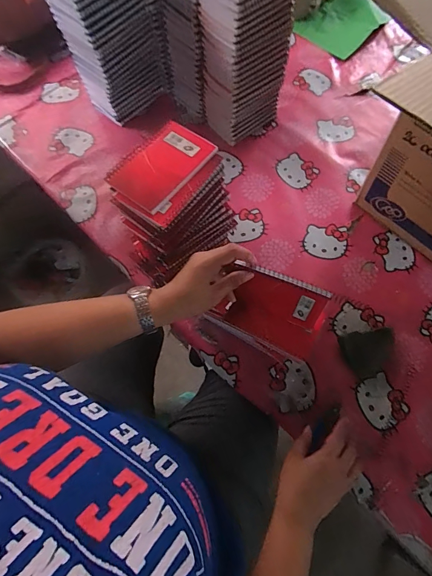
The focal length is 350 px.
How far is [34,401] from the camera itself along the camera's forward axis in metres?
0.285

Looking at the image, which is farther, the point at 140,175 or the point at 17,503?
the point at 140,175

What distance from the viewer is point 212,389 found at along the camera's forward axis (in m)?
0.612

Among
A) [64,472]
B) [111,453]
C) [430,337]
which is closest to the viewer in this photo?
[64,472]

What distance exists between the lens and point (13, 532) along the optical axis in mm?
208

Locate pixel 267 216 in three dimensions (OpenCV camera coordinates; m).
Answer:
(0.102, -0.136, 0.661)

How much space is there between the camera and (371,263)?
2.004 feet

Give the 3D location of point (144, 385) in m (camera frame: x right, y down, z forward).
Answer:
(-0.134, 0.187, 0.681)

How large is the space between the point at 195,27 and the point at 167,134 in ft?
0.856

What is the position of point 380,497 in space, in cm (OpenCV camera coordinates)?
(23.8, 30.1, 48.0)

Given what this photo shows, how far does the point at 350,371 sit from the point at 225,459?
241mm

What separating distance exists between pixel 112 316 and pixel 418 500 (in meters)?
0.495

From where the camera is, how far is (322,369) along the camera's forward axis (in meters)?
0.548

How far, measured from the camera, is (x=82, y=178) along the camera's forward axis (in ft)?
2.326

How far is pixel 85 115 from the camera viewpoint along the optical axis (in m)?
0.765

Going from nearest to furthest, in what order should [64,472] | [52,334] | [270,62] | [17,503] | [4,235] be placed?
[17,503] → [64,472] → [52,334] → [270,62] → [4,235]

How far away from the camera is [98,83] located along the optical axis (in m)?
0.679

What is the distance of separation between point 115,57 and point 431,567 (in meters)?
0.944

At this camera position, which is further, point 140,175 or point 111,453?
point 140,175

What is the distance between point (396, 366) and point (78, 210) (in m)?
0.627

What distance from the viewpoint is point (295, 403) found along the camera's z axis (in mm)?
532

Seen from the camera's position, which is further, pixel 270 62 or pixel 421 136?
pixel 270 62

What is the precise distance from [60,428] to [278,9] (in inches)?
25.10
